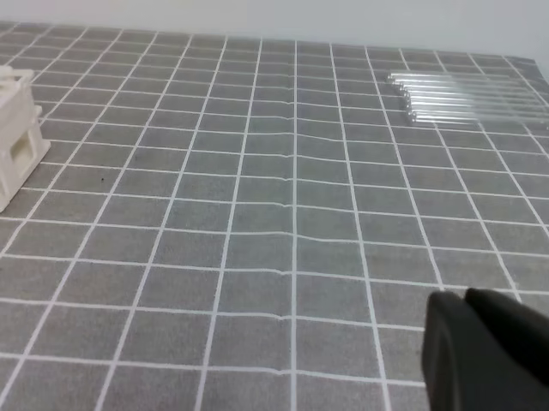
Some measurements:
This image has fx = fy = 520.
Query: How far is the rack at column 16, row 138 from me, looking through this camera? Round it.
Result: I'd say 0.38 m.
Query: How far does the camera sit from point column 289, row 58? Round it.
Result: Maybe 0.65 m.
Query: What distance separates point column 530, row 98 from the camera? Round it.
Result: Roughly 0.59 m from the viewpoint.
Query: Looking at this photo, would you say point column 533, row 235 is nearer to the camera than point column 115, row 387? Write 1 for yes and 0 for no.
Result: 0
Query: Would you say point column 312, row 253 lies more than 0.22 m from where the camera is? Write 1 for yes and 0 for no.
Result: 1
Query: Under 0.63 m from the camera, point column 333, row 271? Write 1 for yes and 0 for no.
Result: 1
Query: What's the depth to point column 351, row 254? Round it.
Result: I'd say 0.35 m.
